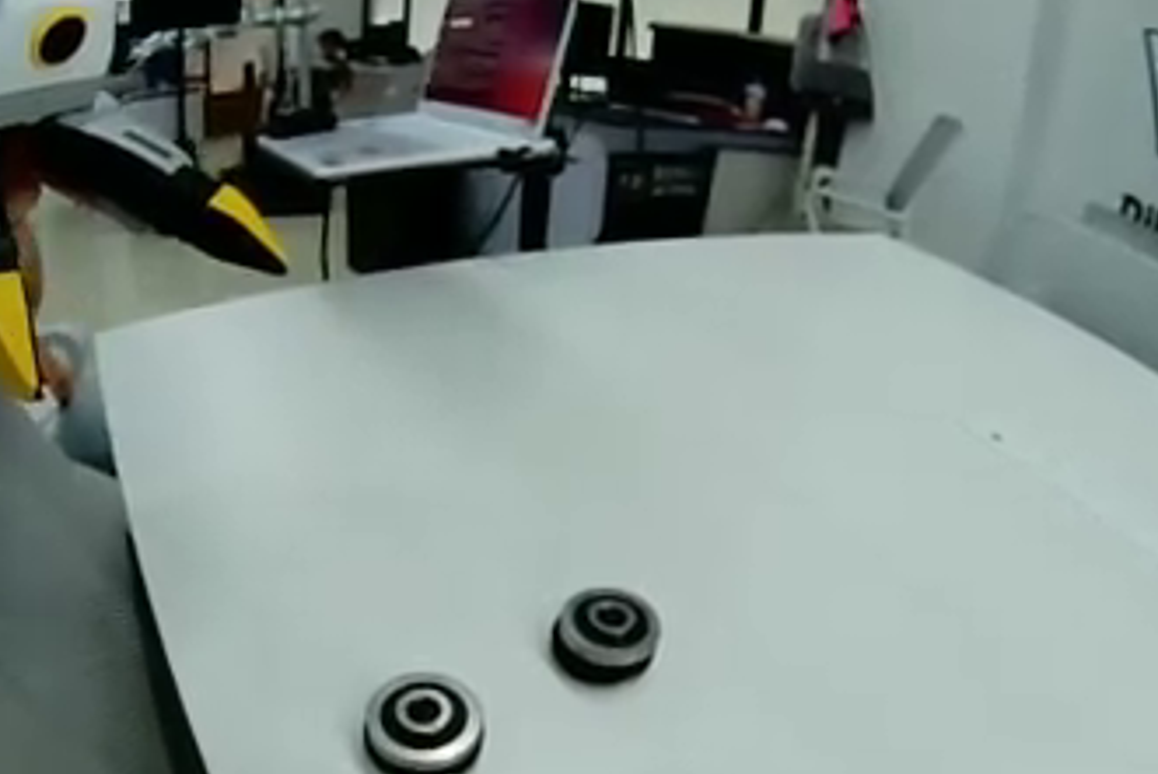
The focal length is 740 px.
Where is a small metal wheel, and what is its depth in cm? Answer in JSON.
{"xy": [425, 719], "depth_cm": 24.8}
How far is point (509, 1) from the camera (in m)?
0.749
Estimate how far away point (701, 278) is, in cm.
75.8
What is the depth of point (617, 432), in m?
0.463
